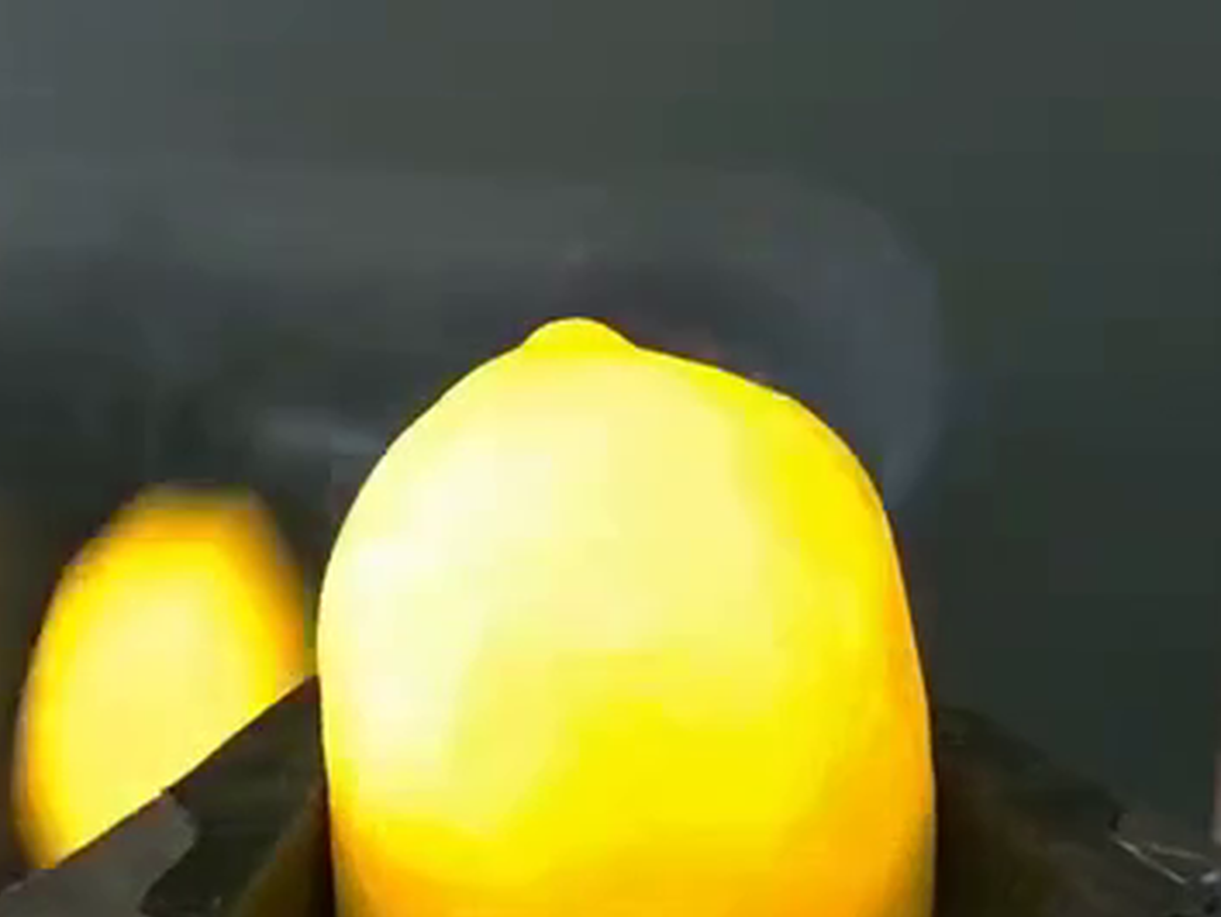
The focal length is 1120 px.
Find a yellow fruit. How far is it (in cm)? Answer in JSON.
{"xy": [622, 691], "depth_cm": 6.7}
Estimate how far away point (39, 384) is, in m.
0.224
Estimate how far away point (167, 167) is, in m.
0.222
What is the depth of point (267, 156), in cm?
22.2
